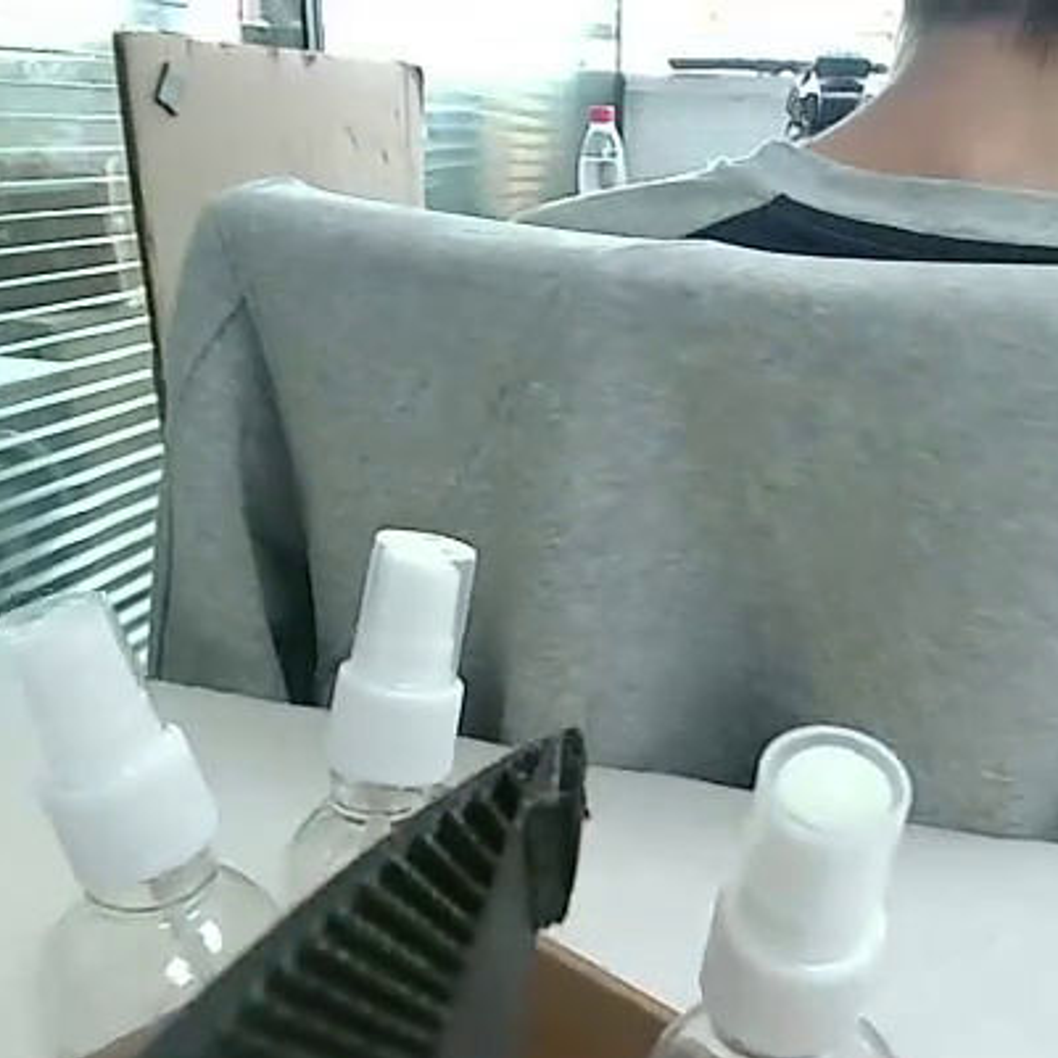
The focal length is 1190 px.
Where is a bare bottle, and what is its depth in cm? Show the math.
Pixel: (394, 718)
Opposite edges: (333, 708), (455, 743)
Size in pixels = sqrt((455 - 333)**2 + (743 - 708)**2) = 127 px
True size ~ 2.2 cm
Depth = focal length * true size / size in pixels = 1190 * 2.2 / 127 = 20.6 cm
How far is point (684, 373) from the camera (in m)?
0.381
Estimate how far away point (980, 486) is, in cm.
36.6
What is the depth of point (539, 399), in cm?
40.0
